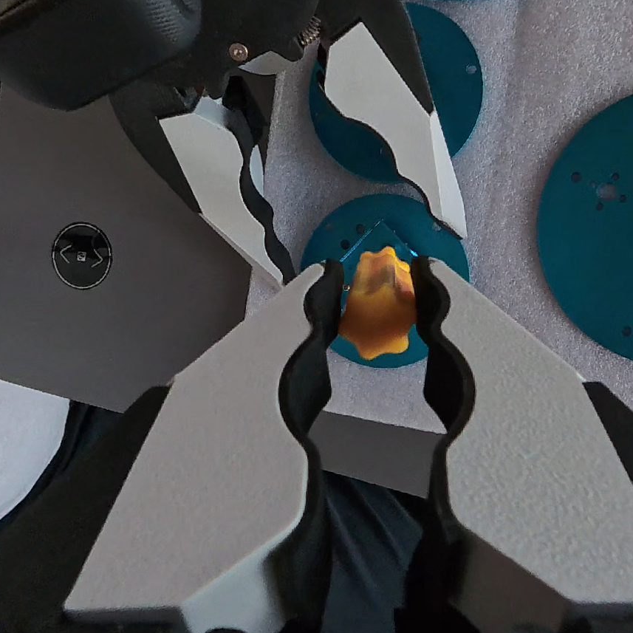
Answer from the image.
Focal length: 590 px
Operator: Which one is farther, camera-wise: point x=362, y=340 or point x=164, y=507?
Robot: Point x=362, y=340
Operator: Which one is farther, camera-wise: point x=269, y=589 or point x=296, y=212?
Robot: Point x=296, y=212
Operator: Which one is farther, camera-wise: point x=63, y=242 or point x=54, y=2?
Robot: Point x=63, y=242
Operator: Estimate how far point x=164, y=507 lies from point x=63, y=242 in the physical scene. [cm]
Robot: Approximately 28.5 cm
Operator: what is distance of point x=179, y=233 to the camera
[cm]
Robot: Approximately 31.2 cm
